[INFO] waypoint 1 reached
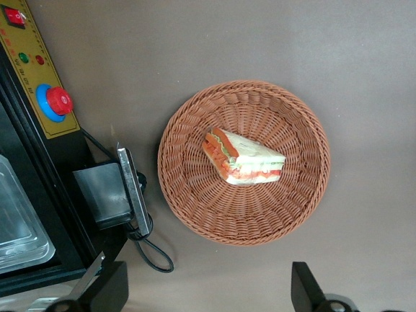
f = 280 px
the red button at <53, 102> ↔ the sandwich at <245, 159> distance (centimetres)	29.3
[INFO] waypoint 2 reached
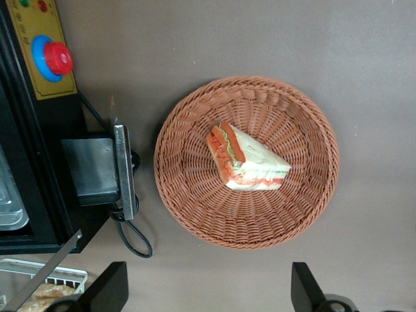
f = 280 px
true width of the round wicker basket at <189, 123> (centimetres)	29.0
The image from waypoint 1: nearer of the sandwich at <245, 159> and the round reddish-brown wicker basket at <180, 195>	sandwich
